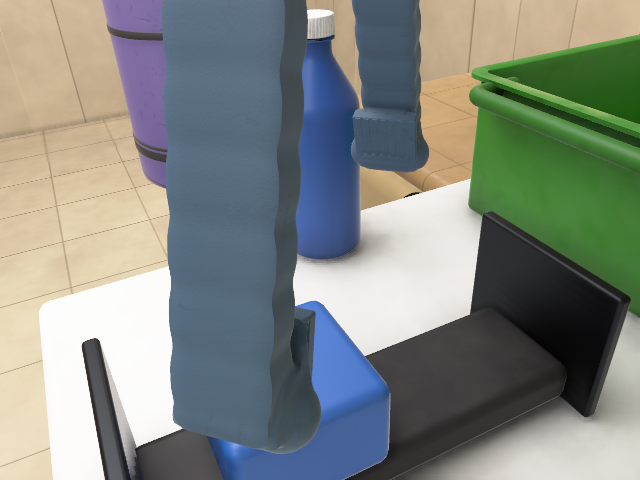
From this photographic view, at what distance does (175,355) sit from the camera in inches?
6.48

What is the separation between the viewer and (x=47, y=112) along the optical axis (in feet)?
10.883

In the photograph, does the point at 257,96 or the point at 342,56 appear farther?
the point at 342,56

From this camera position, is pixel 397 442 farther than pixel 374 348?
No

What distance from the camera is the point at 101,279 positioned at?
2.003 m

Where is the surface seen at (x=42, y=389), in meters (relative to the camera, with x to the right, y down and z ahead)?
(-0.785, 0.423, 1.561)

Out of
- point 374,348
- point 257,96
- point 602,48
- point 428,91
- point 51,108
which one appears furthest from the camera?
point 51,108

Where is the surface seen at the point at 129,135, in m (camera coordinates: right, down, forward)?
(-1.112, -0.610, 3.221)

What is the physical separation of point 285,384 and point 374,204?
4.526 feet

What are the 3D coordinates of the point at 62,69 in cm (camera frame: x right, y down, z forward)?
(-151.4, -100.3, 324.6)

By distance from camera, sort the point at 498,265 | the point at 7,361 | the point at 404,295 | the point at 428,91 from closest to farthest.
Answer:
the point at 498,265 < the point at 404,295 < the point at 7,361 < the point at 428,91

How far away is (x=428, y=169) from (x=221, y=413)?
125.8cm

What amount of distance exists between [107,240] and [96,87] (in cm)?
155.9

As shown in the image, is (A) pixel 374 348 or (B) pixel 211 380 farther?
(A) pixel 374 348

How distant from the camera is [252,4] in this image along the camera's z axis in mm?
131

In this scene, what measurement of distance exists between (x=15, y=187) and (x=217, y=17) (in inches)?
116.39

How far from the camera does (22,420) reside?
4.823ft

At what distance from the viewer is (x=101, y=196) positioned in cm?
256.9

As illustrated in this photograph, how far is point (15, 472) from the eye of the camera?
1.336m

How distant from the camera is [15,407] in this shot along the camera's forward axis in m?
1.509

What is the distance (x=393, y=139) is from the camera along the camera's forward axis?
0.333m

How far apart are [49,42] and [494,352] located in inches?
135.90

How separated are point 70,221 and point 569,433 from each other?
2.381m
